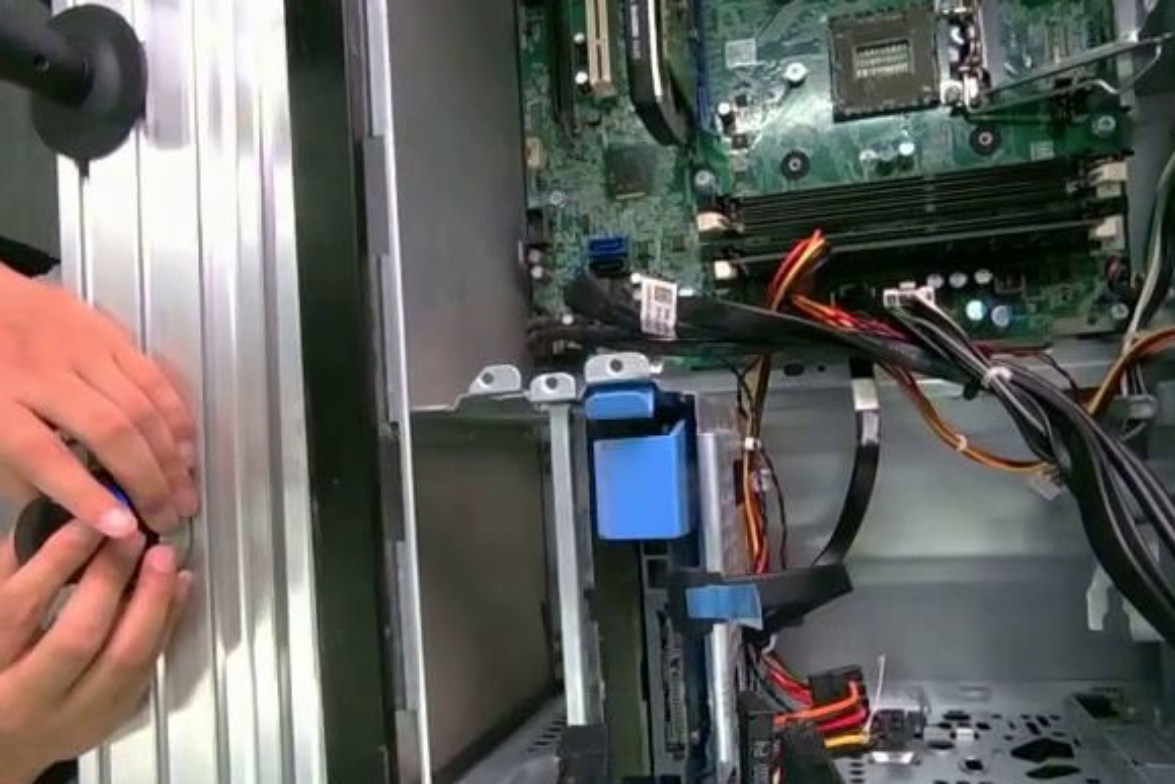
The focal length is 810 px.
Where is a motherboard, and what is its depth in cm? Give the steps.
Pixel: (732, 102)
Edge pixels: (525, 145), (1123, 145)
Span in the image = 1123 − 525 = 598 px
Physical span ≈ 24.3 cm
Distance from the camera = focal length × physical span / span in the image = 810 × 24.3 / 598 = 32.9 cm
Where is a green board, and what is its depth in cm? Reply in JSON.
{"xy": [762, 41], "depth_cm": 33.8}
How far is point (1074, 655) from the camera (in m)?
0.326
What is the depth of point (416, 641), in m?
0.211
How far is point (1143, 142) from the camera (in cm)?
31.2
